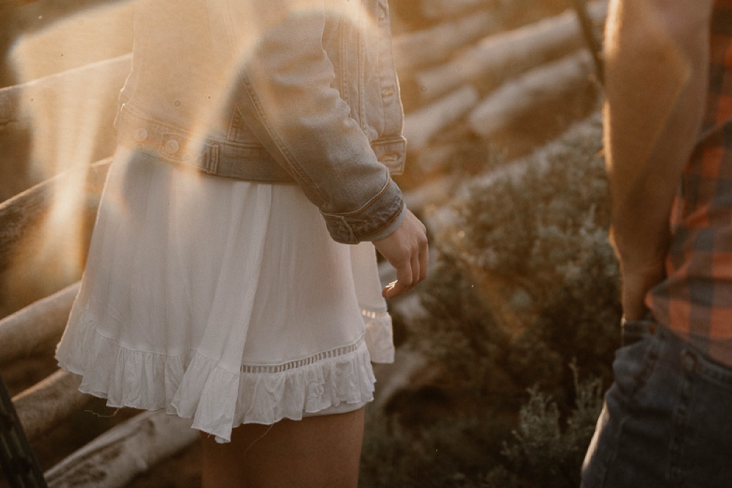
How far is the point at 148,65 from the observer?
172cm

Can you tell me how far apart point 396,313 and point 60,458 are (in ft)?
4.65

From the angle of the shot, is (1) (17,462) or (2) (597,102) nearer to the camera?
(1) (17,462)

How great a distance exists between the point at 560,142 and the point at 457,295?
56.2 inches

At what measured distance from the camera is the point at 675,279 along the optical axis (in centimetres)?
114

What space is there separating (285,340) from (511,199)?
8.07ft

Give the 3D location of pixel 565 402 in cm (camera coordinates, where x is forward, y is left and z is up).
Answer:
(336, -68, -54)

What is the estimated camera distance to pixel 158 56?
1.69 metres

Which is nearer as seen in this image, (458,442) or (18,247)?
(18,247)

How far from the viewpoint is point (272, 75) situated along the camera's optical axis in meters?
1.51

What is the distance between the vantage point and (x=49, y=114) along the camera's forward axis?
270 centimetres

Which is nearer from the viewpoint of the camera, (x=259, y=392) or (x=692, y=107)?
(x=692, y=107)

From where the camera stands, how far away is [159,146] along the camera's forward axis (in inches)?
67.3

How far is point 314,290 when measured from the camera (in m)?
1.73

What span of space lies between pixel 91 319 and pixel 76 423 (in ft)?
6.75

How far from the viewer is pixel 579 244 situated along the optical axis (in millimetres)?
3580

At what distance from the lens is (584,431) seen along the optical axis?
2751mm

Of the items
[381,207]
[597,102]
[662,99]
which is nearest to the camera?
[662,99]

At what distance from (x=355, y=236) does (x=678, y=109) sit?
0.67 metres

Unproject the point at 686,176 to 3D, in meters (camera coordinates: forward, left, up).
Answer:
(1.15, -0.38, 0.08)

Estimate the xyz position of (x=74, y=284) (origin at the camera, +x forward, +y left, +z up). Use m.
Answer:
(2.99, 0.84, -0.11)

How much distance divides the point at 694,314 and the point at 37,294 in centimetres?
372

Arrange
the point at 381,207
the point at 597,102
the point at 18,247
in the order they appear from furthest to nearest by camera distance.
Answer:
the point at 597,102, the point at 18,247, the point at 381,207
